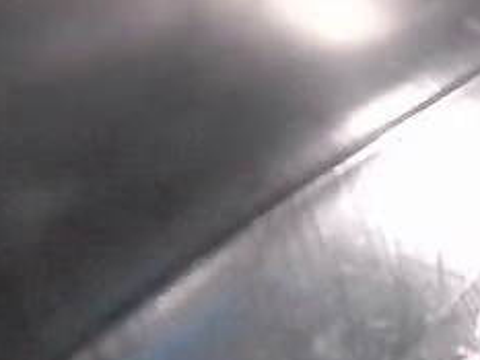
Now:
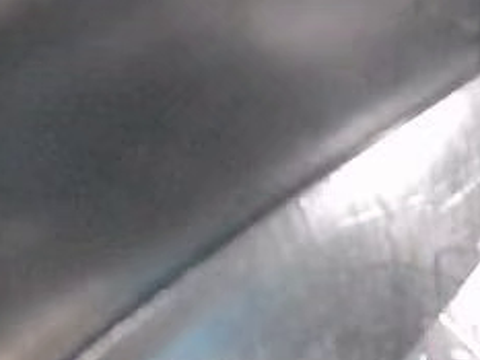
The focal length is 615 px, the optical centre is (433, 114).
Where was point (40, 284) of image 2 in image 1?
moved
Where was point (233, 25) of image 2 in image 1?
moved
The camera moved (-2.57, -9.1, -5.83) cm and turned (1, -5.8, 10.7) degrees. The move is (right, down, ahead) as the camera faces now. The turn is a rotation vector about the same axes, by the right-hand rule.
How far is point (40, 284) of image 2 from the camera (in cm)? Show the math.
In image 1: it moved, so can't triangulate
Depth ≈ 6.4 cm
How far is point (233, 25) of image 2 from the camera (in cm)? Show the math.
In image 1: it moved, so can't triangulate
Depth ≈ 6.2 cm
